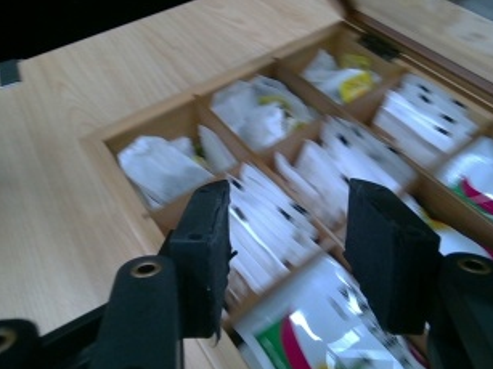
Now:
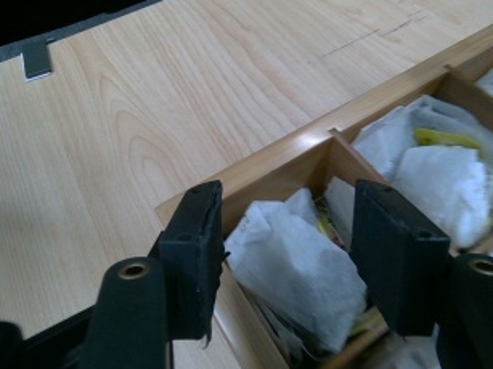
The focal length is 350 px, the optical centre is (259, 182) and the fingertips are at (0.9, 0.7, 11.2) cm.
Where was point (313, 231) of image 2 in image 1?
[183, 155]
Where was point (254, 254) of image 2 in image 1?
[137, 161]
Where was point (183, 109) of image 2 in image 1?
[120, 104]
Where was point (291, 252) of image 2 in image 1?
[164, 163]
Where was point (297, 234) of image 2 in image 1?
[170, 155]
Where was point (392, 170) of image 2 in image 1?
[245, 125]
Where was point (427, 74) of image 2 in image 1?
[261, 62]
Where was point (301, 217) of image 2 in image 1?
[176, 149]
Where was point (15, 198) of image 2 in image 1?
out of view
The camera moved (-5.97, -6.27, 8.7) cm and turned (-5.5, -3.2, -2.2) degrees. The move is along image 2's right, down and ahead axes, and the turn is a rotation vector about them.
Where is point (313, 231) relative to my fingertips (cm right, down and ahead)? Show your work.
In image 1: (183, 155)
Lens distortion: small
With the camera's turn undone = (183, 155) rotated by (5.5, 3.2, 2.2) degrees = (204, 119)
Disparity in y = 119 - 231 = -112 px
Pixels from centre = 119 - 182 = -63 px
Depth = (focal length * move down - pixels from centre * move ahead) / disparity = (350 * (-6.27) - (-63) * 8.7) / (-112) = (-2194.5 - (-548.1)) / (-112) = -1646.4 / (-112) = 14.7 cm
Right of the camera = (x - centre x) * depth / focal length = (313 - 259) * 14.7 / 350 = 2.3 cm
Down from the camera = (y - centre y) * depth / focal length = (231 - 182) * 14.7 / 350 = 2.1 cm
From the fingertips = (right, down, depth) - fingertips = (2.3, 2.1, 14.7) - (0.9, 0.7, 11.2) = (1.4, 1.4, 3.5) cm
Between the fingers? no
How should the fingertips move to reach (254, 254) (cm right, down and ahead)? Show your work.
In image 1: (137, 161)
Lens distortion: small
With the camera's turn undone = (137, 161) rotated by (5.5, 3.2, 2.2) degrees = (159, 123)
Disparity in y = 123 - 254 = -131 px
Pixels from centre = 123 - 182 = -59 px
Depth = (focal length * move down - pixels from centre * move ahead) / disparity = (350 * (-6.27) - (-59) * 8.7) / (-131) = (-2194.5 - (-513.3)) / (-131) = -1681.2 / (-131) = 12.8 cm
Right of the camera = (x - centre x) * depth / focal length = (254 - 259) * 12.8 / 350 = -0.2 cm
Down from the camera = (y - centre y) * depth / focal length = (254 - 182) * 12.8 / 350 = 2.6 cm
From the fingertips = (right, down, depth) - fingertips = (-0.2, 2.6, 12.8) - (0.9, 0.7, 11.2) = (-1.1, 1.9, 1.6) cm
Between the fingers? no
